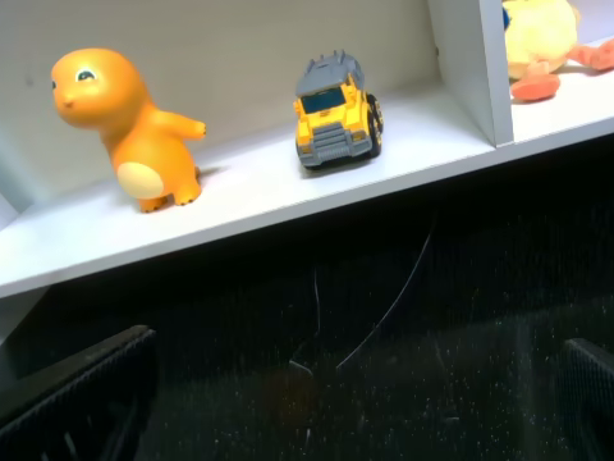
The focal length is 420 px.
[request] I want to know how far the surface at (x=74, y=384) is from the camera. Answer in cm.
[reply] Roughly 7.5 cm
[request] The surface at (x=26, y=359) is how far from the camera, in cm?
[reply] Roughly 43.2 cm
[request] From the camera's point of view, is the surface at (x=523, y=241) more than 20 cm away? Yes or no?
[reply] Yes
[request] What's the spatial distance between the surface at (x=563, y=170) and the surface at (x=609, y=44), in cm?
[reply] Roughly 11.6 cm
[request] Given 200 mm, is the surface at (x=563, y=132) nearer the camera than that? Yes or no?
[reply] No
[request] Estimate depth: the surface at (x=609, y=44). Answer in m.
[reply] Roughly 0.289 m
